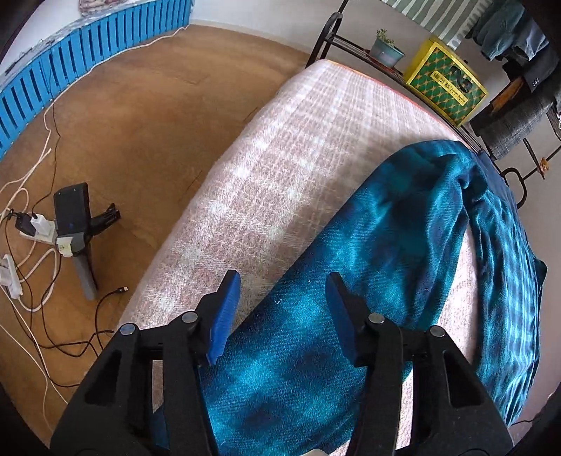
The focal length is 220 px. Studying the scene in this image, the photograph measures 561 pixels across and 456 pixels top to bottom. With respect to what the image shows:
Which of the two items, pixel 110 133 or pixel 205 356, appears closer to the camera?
pixel 205 356

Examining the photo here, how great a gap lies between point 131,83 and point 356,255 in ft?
3.157

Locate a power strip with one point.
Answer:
(46, 238)

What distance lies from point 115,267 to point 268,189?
1.380ft

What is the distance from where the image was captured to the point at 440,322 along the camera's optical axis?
0.141 metres

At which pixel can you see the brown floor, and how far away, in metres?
(140, 123), 0.502 metres

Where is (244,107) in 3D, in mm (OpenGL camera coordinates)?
(-124, 385, -647)

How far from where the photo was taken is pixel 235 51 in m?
0.839

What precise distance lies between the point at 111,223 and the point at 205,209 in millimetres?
389

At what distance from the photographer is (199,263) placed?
0.135m

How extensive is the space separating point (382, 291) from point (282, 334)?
3.16 inches

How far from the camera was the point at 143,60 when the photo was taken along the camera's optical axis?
65.6cm

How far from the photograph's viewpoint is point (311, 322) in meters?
0.125

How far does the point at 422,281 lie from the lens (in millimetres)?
147

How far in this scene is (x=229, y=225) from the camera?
151 millimetres

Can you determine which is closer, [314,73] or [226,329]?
[226,329]

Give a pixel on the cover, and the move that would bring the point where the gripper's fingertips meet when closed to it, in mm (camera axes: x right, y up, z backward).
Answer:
[281,158], offset (0, 92, -59)

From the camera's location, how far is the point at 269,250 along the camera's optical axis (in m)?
0.148

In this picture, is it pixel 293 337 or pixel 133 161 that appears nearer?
pixel 293 337

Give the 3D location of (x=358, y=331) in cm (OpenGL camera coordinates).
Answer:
(2.9, -4.1, -7.0)
